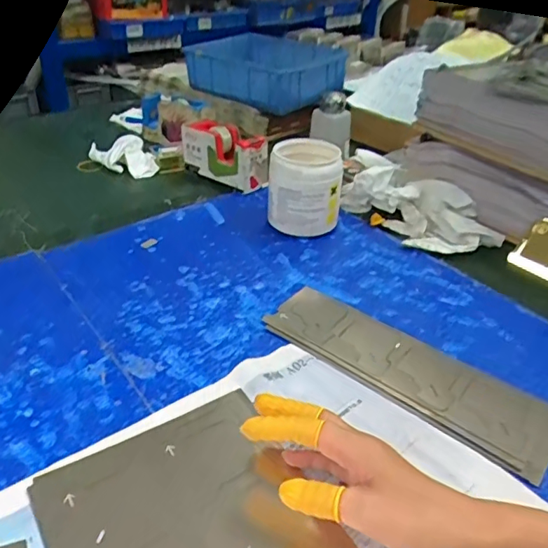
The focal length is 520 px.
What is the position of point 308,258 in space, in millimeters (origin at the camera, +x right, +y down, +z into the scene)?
(43, -20, 643)

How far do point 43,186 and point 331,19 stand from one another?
5.697ft

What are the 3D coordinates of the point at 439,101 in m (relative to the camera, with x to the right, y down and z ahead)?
(0.219, -0.229, 0.685)

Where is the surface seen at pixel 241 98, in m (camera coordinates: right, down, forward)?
(-0.059, -0.318, 0.937)

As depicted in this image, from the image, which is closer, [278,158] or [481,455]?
[481,455]

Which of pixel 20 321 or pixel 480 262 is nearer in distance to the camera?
pixel 20 321

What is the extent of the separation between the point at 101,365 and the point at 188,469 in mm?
145

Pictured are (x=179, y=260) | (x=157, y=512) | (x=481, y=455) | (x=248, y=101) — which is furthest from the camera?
(x=248, y=101)

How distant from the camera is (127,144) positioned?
0.831 m

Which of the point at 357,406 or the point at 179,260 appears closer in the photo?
the point at 357,406

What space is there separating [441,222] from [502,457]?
13.28 inches

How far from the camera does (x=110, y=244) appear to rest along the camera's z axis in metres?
0.653

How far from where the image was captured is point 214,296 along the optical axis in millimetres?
577

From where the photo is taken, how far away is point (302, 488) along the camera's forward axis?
1.084 ft

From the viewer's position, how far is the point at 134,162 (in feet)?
2.715

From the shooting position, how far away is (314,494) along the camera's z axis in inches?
12.86

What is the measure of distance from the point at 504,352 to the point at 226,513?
12.54 inches

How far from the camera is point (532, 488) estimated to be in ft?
1.300

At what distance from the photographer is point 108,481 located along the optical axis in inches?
15.09

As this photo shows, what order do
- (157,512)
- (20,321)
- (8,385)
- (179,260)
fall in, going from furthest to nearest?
(179,260) > (20,321) > (8,385) > (157,512)

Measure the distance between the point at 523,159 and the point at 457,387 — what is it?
333 millimetres

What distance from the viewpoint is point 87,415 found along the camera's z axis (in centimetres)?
43.7

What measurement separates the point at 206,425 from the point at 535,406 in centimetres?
29.3
